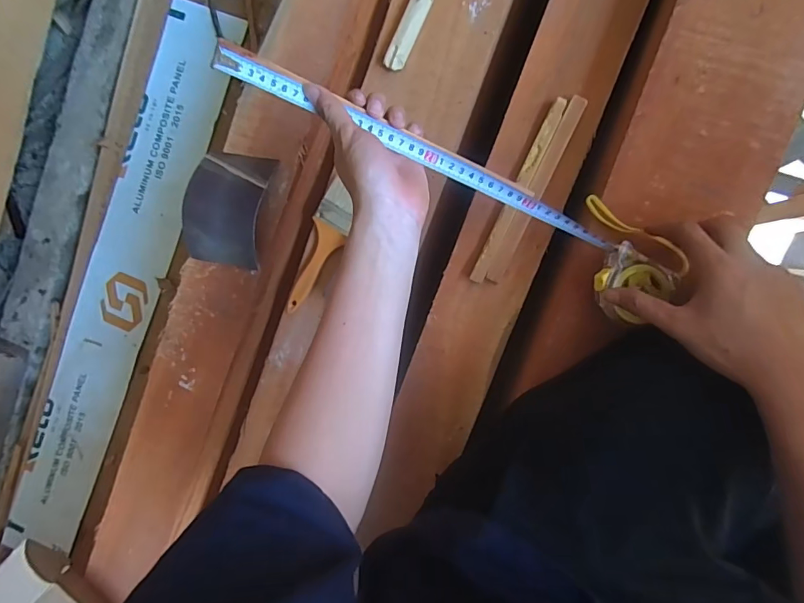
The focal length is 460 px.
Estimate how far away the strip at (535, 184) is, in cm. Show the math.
Edges: (574, 95), (482, 282)
True span ≈ 23.5 cm
Span in the image = √((574 − 482)² + (282 − 95)²) = 208 px
Distance = focal length × true span / span in the image = 460 × 23.5 / 208 = 52.0 cm
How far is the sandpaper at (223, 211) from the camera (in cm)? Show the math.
Edges: (235, 154), (214, 263)
True span ≈ 13.8 cm
Span in the image = √((235 − 214)² + (263 − 154)²) = 111 px
Distance = focal length × true span / span in the image = 460 × 13.8 / 111 = 57.2 cm
